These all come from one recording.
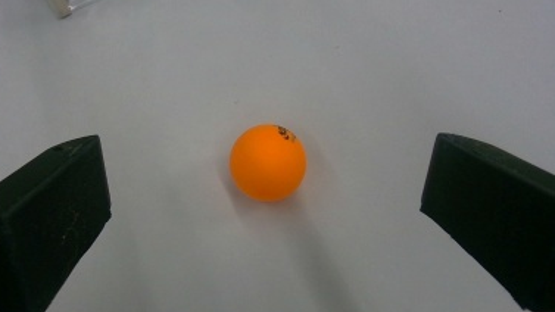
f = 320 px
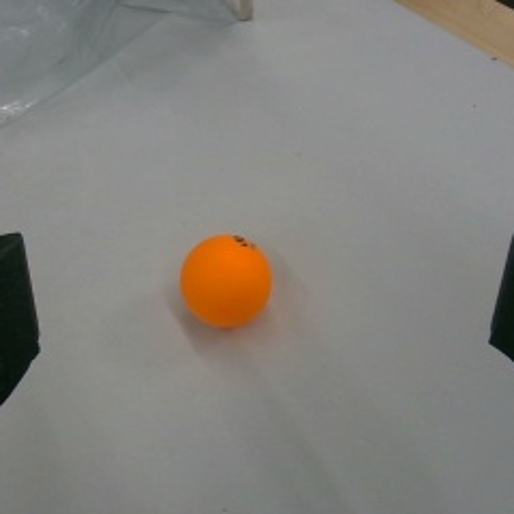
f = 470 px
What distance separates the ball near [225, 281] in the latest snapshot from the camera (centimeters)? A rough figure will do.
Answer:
19cm
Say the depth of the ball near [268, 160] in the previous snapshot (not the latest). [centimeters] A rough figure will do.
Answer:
15cm
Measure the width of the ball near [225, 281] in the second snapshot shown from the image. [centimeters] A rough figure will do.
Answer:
4cm
